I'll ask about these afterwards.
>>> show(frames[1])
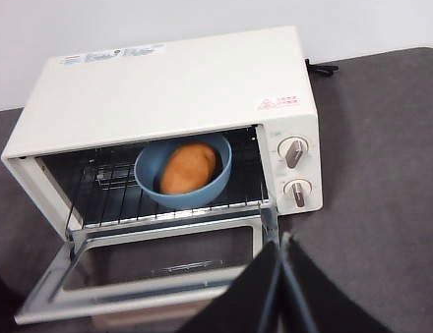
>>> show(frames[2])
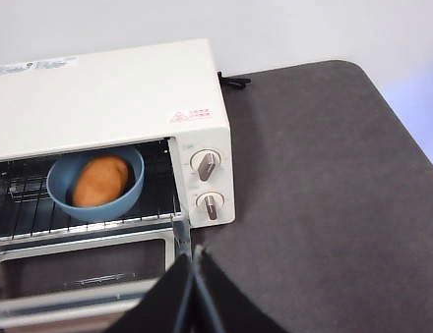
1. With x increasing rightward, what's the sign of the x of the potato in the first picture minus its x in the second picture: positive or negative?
Positive.
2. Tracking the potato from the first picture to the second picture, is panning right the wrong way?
Yes.
